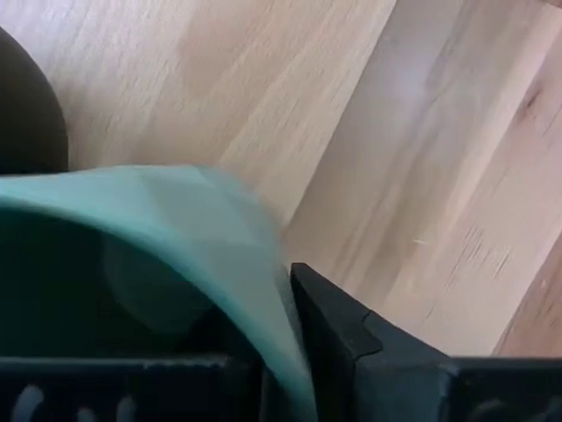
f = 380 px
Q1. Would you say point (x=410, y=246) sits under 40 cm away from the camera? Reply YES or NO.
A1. YES

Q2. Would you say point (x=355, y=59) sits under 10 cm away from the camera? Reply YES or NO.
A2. NO

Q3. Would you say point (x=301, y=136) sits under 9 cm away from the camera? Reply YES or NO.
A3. NO

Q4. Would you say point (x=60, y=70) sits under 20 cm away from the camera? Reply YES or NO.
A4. YES

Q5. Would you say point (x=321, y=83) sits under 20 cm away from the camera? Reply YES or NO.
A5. YES

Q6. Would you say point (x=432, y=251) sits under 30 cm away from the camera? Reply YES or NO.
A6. YES

